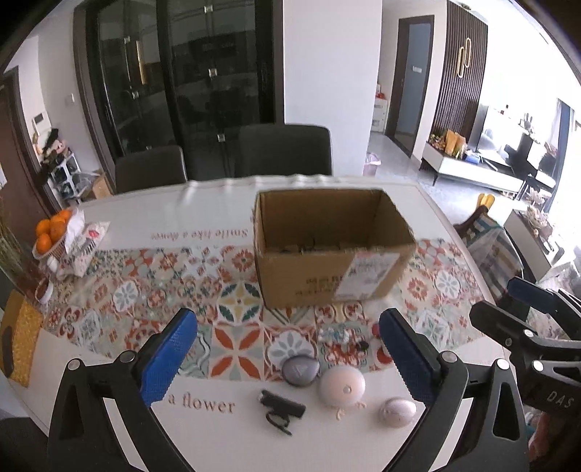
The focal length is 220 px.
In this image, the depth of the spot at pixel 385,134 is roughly 3158 mm.
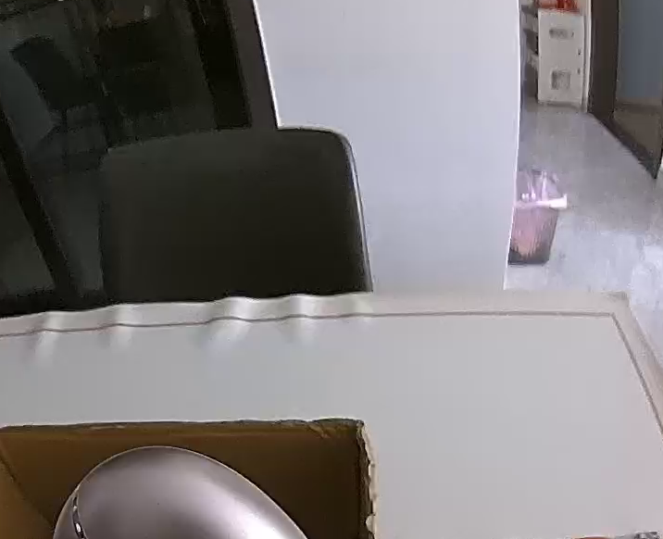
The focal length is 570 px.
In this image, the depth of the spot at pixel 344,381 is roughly 521 mm.
